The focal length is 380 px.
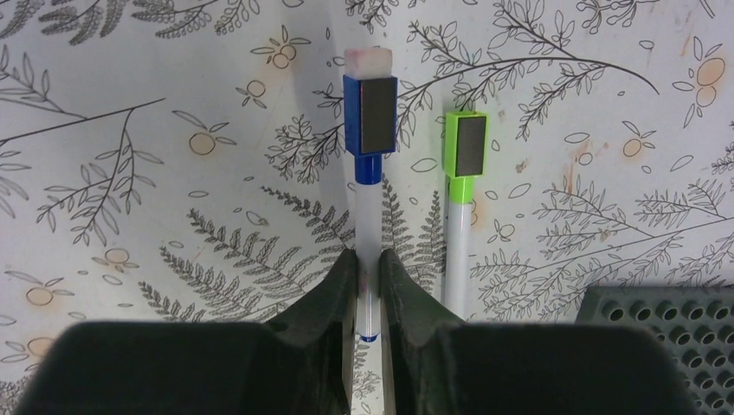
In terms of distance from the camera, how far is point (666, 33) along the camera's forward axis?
0.146 meters

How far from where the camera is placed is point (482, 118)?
0.439ft

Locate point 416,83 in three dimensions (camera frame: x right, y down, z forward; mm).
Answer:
(17, -47, 137)

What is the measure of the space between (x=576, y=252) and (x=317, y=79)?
0.468 feet

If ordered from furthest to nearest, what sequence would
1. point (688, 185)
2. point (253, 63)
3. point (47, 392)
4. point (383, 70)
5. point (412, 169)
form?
point (688, 185), point (412, 169), point (253, 63), point (383, 70), point (47, 392)

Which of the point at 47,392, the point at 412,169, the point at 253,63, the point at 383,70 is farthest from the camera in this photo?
the point at 412,169

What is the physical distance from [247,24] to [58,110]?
6.8cm

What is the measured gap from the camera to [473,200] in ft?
0.519

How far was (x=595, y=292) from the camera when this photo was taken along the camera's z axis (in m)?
0.182

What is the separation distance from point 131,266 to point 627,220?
0.713 feet

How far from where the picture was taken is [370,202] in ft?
0.410

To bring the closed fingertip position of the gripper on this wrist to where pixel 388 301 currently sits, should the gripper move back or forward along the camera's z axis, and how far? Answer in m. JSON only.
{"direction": "back", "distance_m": 0.041}

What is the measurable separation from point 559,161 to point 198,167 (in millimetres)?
145

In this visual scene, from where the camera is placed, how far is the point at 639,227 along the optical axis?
17.9 cm

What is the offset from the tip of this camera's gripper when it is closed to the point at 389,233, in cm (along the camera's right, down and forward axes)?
(0.9, -0.9, 0.8)

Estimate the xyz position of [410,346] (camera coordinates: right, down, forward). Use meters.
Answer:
(0.007, 0.022, 0.061)

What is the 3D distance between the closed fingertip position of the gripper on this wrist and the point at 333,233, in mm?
17

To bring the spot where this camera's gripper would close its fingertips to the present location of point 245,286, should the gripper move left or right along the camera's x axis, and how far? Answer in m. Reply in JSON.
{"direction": "left", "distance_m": 0.051}

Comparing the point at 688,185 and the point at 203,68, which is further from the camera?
the point at 688,185

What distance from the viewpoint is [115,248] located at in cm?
14.0

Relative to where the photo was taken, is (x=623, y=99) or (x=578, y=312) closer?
(x=623, y=99)

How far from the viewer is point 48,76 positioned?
0.117 meters

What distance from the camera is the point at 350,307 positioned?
0.394 feet

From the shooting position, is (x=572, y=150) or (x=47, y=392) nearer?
(x=47, y=392)

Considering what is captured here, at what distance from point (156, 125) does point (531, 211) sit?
152 mm

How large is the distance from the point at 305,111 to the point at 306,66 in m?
0.016

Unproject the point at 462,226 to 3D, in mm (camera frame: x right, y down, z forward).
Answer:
(38, 6, 153)
